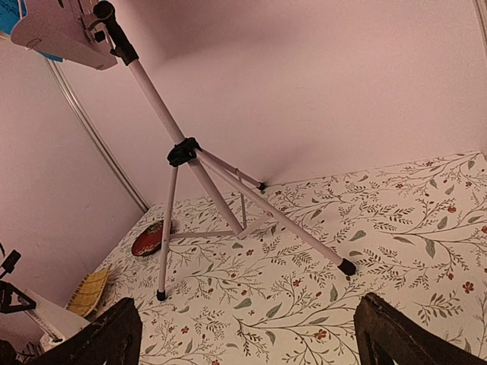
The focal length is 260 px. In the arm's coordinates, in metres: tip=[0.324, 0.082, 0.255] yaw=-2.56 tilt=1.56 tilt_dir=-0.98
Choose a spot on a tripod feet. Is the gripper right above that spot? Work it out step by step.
Tripod feet: at (347, 268)
Spot straight below the gripper: below the image
Gap right in the image ≈ 0.052 m
Gap up in the image ≈ 0.194 m
Image right, in the arm's axes = (cos(yaw), sin(yaw)) = (cos(-2.56), sin(-2.56)) = (-0.836, -0.549)
Image up, in the arm's axes = (-sin(yaw), cos(yaw)) = (0.549, -0.836)
Move = gap right × image right + gap up × image up = 0.052 × (-0.836, -0.549) + 0.194 × (0.549, -0.836) = (0.063, -0.191) m
New position = tip + move = (0.324, 0.082) + (0.063, -0.191) = (0.387, -0.109) m
Length of the move = √(0.063² + (-0.191)²) = 0.201 m
Lined up (within 0.02 m)? 0.201 ≥ 0.02, so no
